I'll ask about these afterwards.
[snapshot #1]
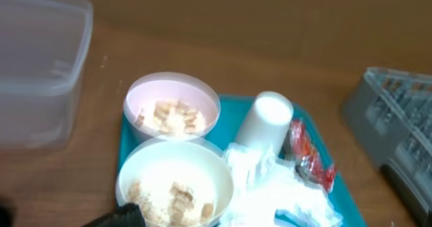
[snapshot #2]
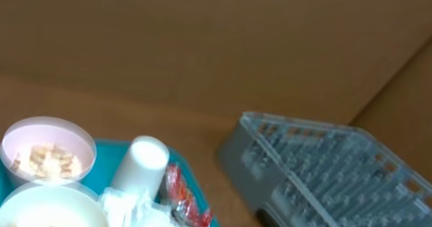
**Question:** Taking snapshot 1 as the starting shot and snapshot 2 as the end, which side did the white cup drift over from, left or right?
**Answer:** right

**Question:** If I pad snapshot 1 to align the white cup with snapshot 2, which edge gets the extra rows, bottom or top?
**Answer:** top

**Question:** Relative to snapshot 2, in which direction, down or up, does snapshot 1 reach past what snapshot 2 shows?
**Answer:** down

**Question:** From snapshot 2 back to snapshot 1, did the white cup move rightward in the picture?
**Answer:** yes

